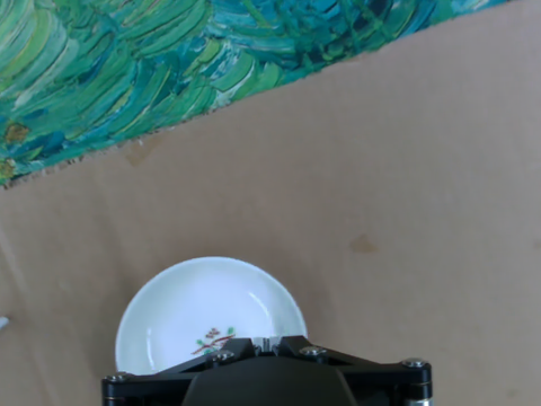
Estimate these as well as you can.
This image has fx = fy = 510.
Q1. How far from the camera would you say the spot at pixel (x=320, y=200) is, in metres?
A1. Roughly 0.302 m.

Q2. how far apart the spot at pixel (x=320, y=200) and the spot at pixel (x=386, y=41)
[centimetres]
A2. Roughly 10.7 cm.

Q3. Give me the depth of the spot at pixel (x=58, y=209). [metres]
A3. Roughly 0.285 m.

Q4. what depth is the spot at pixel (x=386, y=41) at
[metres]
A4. Roughly 0.308 m.

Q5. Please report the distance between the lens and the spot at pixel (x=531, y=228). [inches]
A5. Roughly 12.6 in.

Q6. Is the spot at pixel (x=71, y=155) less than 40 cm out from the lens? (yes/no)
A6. Yes.

